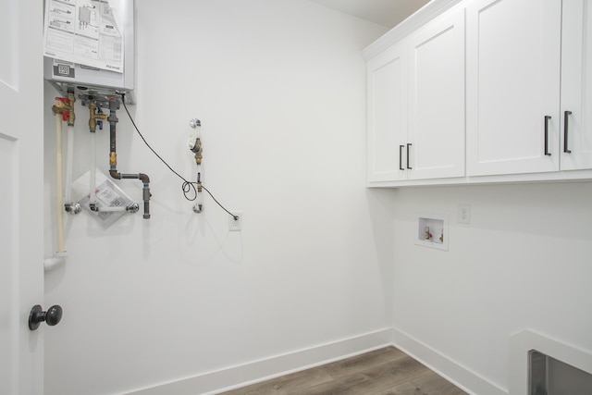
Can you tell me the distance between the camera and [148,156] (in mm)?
1561

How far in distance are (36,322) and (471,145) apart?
1977 millimetres

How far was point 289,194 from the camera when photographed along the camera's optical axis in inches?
75.6

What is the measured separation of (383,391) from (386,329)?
605mm

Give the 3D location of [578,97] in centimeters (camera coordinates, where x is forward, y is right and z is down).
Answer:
(105, 114, -40)

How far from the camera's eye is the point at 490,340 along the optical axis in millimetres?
1608

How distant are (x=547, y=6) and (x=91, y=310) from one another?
8.78ft

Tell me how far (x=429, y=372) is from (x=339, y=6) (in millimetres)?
2825

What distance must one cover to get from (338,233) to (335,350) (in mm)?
910

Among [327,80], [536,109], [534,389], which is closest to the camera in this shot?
[536,109]

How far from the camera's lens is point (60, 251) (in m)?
1.35

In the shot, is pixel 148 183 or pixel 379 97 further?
pixel 379 97

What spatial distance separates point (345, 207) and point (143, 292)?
1502mm

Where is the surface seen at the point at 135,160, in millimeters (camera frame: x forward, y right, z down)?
(1535, -947, -218)

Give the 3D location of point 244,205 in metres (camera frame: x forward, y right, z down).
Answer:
(1.79, -0.35, 0.06)

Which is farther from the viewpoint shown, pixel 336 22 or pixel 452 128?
pixel 336 22

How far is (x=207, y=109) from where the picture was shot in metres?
1.69

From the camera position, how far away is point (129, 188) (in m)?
1.52

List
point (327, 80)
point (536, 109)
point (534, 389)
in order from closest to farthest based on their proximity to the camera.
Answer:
point (536, 109) < point (534, 389) < point (327, 80)

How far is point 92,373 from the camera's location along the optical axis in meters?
1.45

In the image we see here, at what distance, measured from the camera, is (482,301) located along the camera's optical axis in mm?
1652

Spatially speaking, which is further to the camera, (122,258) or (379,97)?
(379,97)

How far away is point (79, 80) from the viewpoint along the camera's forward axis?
1240 mm
